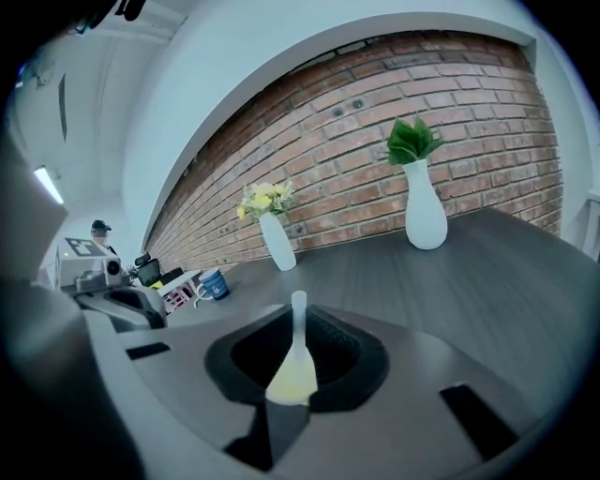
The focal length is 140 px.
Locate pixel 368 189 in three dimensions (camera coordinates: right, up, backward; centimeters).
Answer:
(23.1, 15.8, -43.2)

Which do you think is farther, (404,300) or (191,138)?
(191,138)

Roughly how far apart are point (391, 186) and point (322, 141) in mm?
279

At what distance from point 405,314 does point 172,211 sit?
1584 millimetres

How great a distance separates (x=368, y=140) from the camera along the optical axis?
14.76 inches

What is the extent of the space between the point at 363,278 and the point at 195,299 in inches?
25.66

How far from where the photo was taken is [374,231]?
1.544 feet

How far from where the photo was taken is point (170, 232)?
1.170 m

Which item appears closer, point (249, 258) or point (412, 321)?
point (412, 321)

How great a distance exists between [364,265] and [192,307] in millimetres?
621

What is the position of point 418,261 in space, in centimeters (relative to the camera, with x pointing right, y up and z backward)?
(26.8, -5.5, -26.2)

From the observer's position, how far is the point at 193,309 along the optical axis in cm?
41.9

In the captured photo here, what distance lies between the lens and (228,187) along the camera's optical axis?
2.166ft

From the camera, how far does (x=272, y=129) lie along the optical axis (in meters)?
0.475

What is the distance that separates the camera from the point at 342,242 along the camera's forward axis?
0.533 metres

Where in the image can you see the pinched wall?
(295, 370)

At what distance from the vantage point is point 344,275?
13.29 inches

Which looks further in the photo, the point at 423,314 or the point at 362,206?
the point at 362,206
